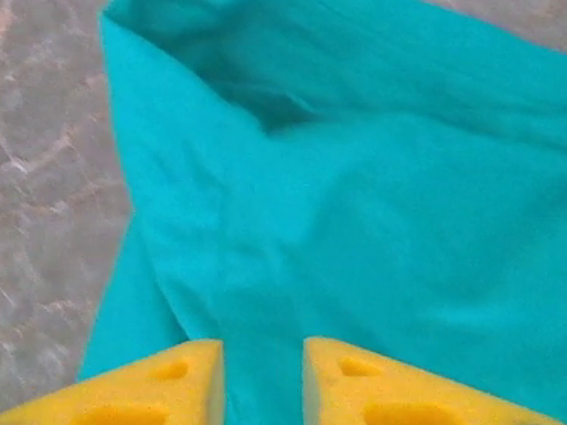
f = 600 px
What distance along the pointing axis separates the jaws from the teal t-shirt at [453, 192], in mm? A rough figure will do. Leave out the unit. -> 78
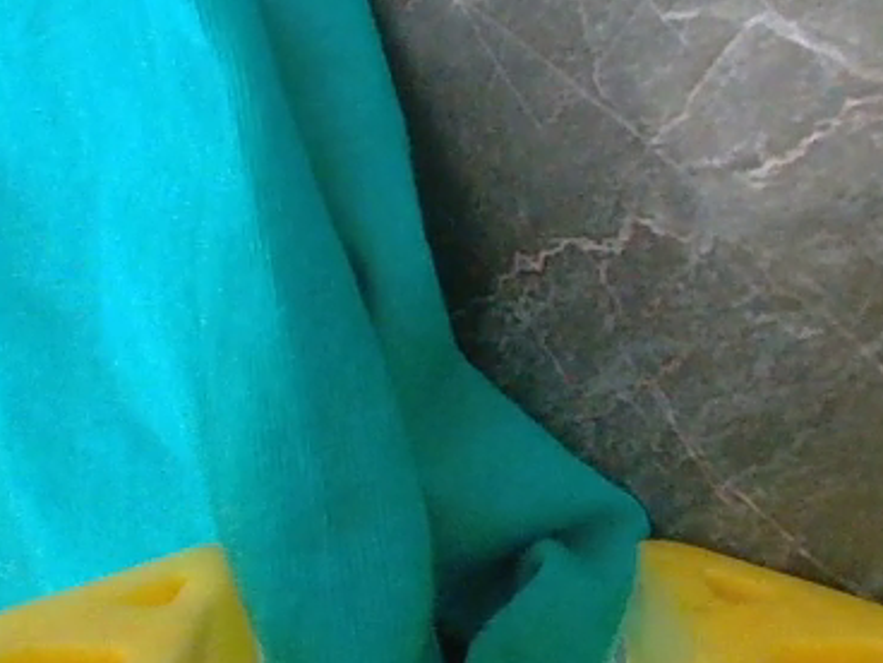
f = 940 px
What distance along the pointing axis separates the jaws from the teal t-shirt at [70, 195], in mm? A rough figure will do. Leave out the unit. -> 71
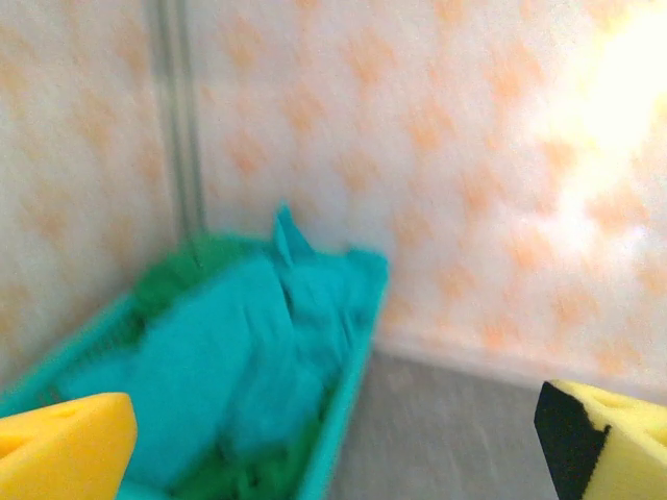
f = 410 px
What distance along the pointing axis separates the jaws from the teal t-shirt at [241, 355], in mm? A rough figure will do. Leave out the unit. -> 201
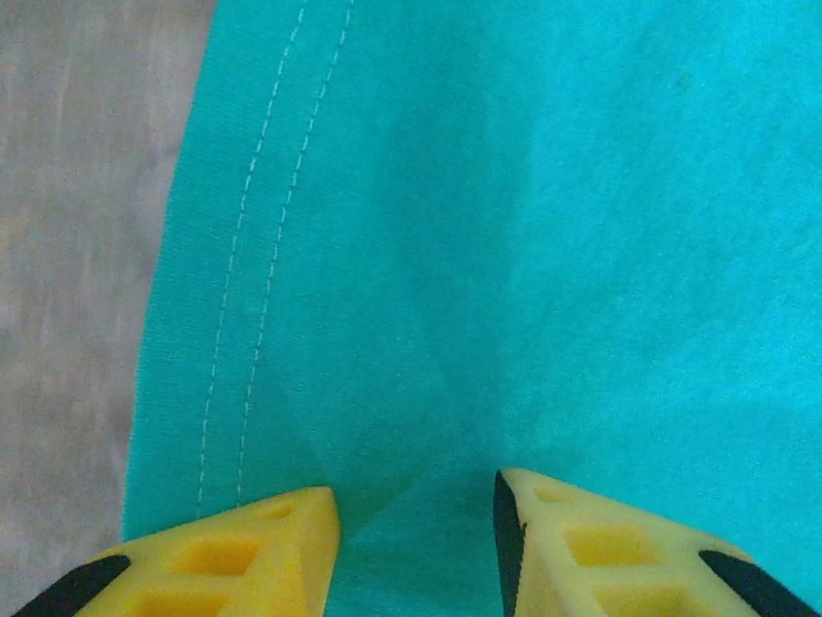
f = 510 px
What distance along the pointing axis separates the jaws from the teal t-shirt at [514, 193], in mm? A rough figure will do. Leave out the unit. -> 15
